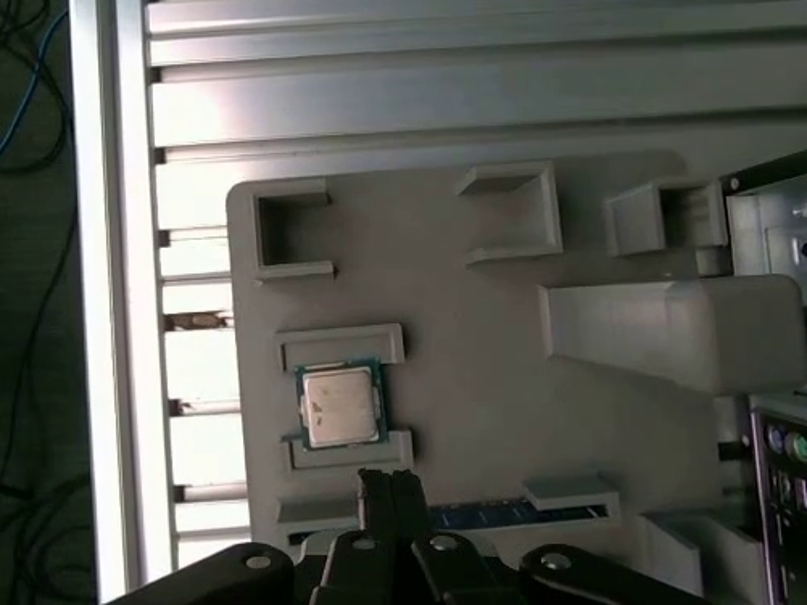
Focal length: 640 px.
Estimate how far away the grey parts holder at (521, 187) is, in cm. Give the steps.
Physical span ≈ 3.9 cm
Opposite edges: (503, 164), (514, 257)
Span in pixels = √((514 − 503)² + (257 − 164)²) = 94 px
Depth = focal length × physical span / span in pixels = 640 × 3.9 / 94 = 26.6 cm
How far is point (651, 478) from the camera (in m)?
0.29
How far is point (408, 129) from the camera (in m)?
0.31
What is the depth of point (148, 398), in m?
0.30
